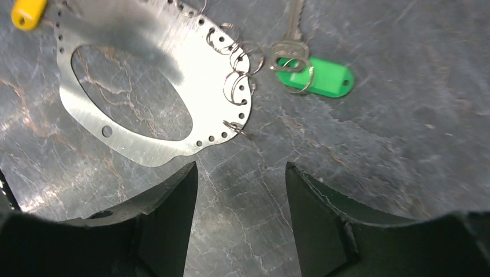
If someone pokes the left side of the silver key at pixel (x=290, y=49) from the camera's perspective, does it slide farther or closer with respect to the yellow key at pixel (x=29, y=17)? farther
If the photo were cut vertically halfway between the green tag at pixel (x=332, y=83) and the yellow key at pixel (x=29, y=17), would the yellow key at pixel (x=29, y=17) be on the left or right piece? left
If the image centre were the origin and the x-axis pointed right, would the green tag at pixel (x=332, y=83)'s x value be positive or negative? positive
